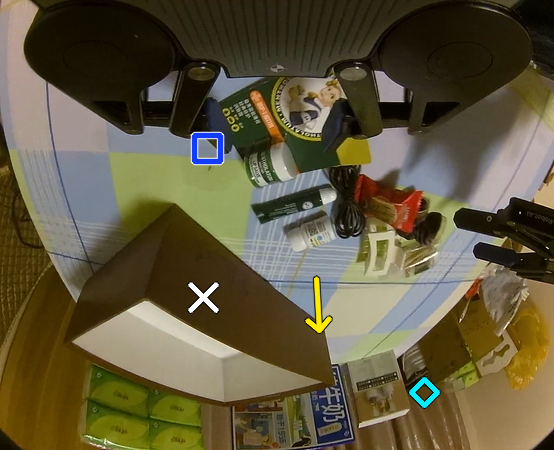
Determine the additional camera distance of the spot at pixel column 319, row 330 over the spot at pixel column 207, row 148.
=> about 7.5 inches
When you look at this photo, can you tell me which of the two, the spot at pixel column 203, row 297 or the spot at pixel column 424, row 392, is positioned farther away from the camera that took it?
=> the spot at pixel column 424, row 392
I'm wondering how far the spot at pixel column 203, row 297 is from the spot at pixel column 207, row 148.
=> about 5.2 inches
